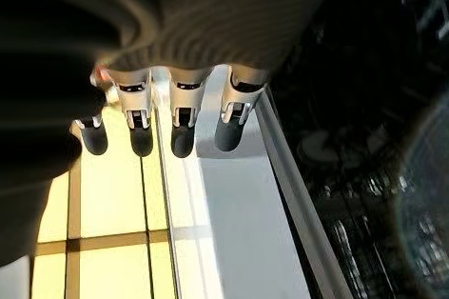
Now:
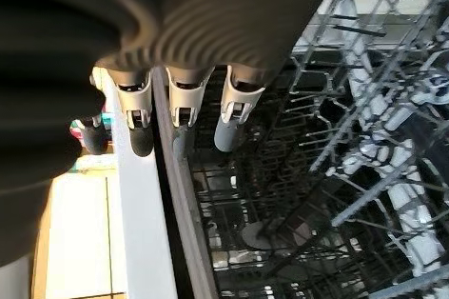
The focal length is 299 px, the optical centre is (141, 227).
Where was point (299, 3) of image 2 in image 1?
on the gripper
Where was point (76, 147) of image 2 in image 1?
on the gripper
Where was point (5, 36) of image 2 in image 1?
on the gripper
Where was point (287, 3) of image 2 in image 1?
on the gripper
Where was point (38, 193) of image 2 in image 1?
on the gripper
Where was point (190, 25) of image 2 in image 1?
on the gripper
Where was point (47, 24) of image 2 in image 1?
on the gripper
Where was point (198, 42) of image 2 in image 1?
on the gripper
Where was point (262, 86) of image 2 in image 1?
on the gripper
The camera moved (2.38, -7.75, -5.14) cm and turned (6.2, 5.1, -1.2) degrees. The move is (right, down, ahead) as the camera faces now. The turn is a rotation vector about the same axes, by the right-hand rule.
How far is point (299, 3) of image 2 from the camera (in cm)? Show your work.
In image 1: it moves with the camera, so can't triangulate
Estimated depth ≈ 6.9 cm
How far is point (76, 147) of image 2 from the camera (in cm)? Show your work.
In image 1: it moves with the camera, so can't triangulate
Estimated depth ≈ 6.6 cm
